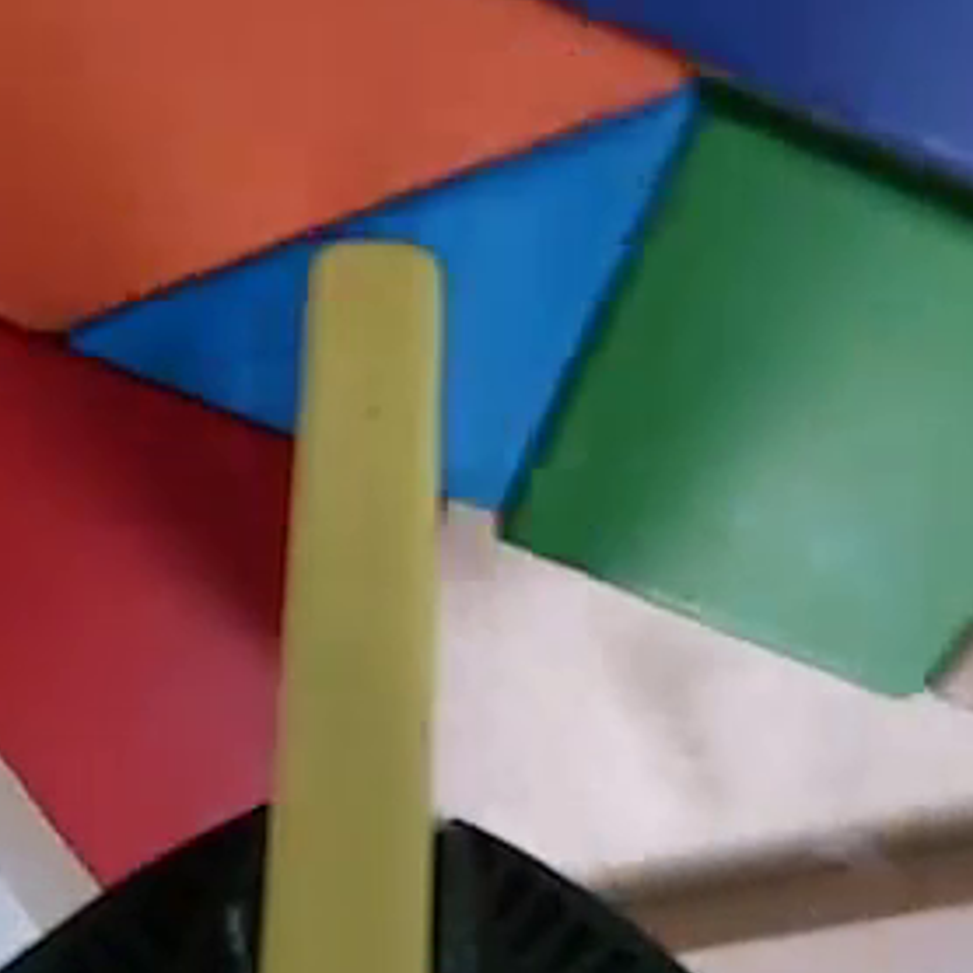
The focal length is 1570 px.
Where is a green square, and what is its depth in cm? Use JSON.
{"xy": [848, 390], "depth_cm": 11.5}
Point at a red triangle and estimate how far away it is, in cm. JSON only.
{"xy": [71, 530], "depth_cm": 13.6}
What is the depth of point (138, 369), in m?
0.126
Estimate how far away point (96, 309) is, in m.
0.123
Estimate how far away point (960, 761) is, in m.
0.140
